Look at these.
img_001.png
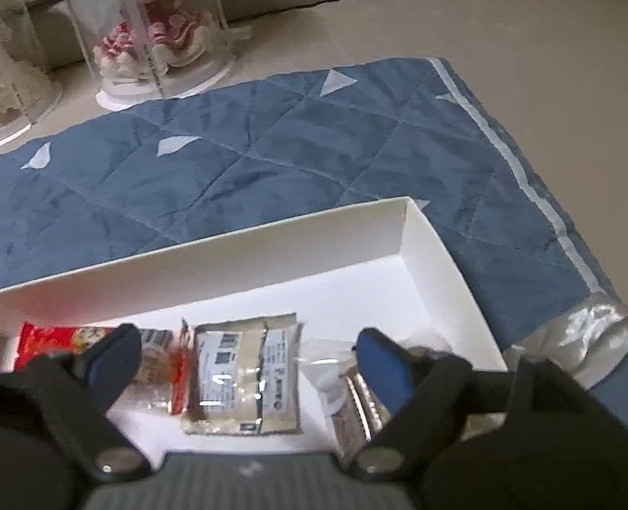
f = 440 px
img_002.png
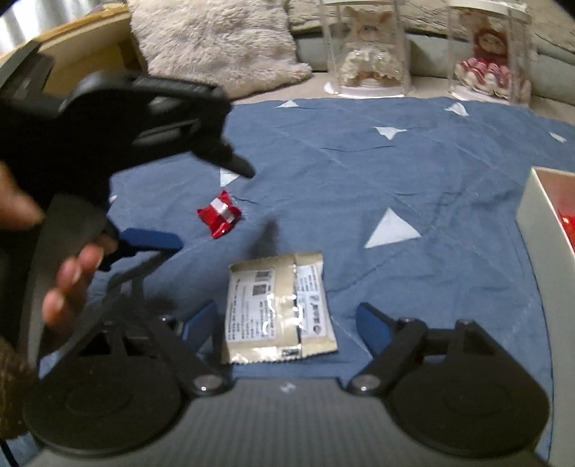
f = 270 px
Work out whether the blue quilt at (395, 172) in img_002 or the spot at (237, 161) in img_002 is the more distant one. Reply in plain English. I'd go with the blue quilt at (395, 172) in img_002.
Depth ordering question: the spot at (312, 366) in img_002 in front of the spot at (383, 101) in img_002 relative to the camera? Yes.
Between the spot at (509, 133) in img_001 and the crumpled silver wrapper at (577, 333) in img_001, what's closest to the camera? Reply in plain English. The crumpled silver wrapper at (577, 333) in img_001 is closer.
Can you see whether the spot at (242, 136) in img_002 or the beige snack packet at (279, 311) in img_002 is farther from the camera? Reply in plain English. The spot at (242, 136) in img_002.
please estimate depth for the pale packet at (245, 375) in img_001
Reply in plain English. Depth: 24.4 centimetres.
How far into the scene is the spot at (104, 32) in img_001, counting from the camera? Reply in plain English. Its depth is about 49.6 centimetres.
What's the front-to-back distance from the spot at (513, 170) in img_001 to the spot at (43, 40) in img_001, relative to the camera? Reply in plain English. 21.6 centimetres farther.
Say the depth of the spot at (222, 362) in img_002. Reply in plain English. Maybe 14.4 centimetres.
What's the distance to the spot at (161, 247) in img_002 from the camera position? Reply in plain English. 19.4 centimetres or so.
